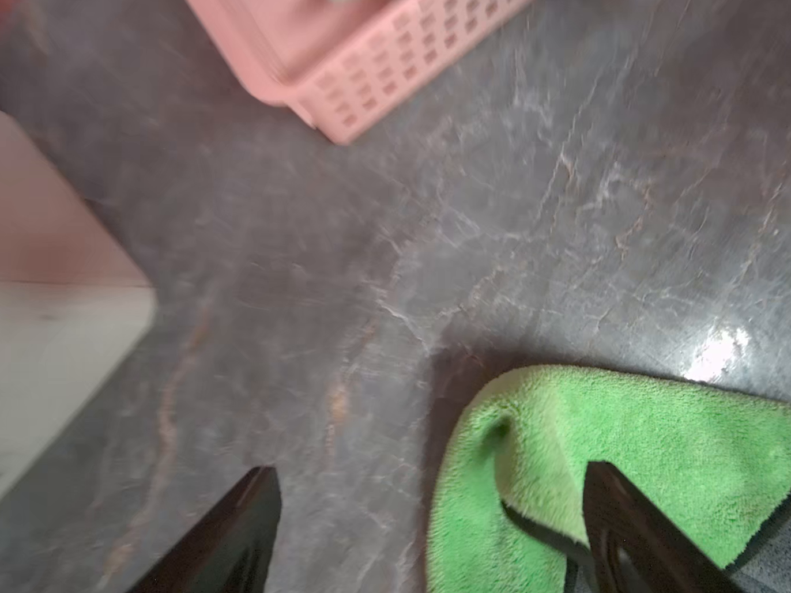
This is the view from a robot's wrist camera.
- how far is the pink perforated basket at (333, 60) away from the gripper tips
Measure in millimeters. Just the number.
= 159
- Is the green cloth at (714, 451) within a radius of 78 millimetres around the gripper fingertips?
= No.
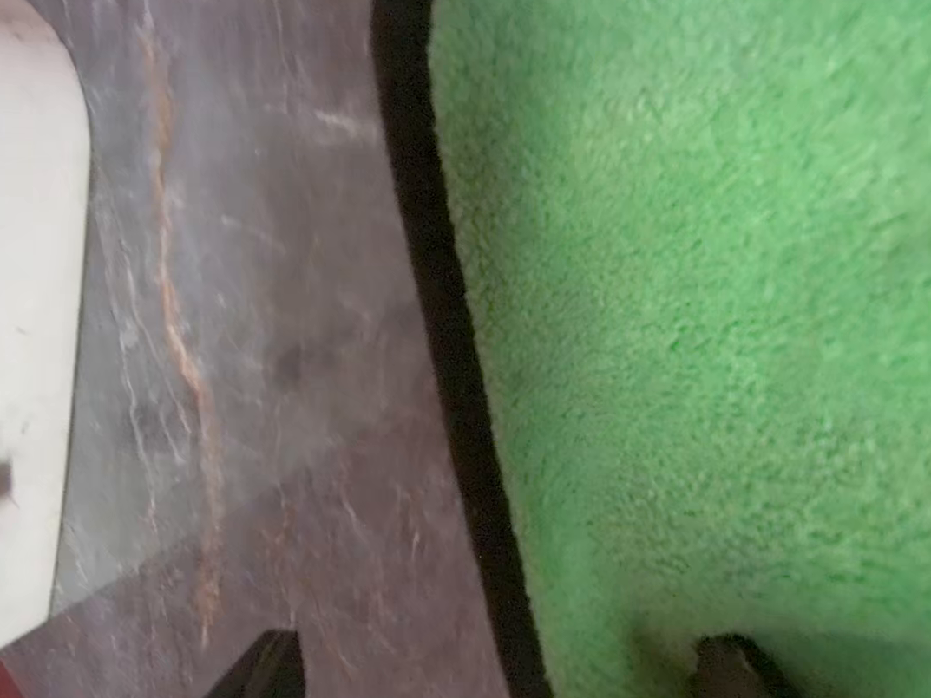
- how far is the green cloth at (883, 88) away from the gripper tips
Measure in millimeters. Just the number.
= 91
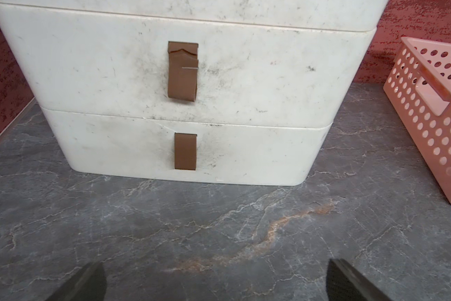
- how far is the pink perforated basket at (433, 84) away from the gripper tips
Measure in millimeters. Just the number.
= 345
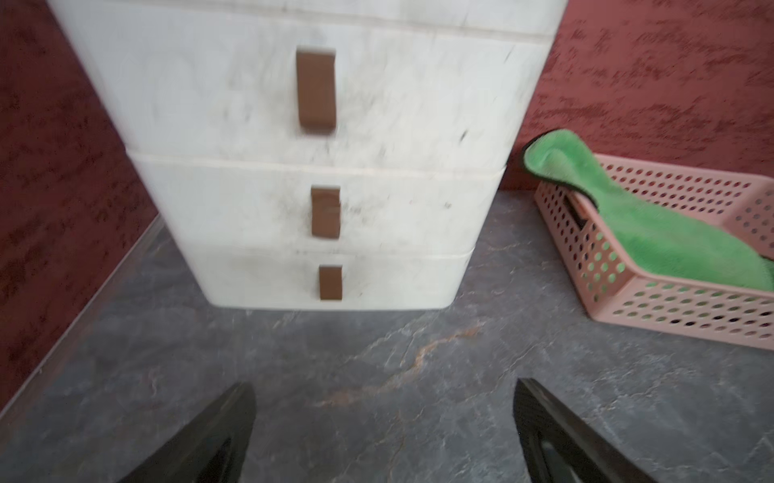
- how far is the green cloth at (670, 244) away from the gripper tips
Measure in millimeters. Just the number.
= 441
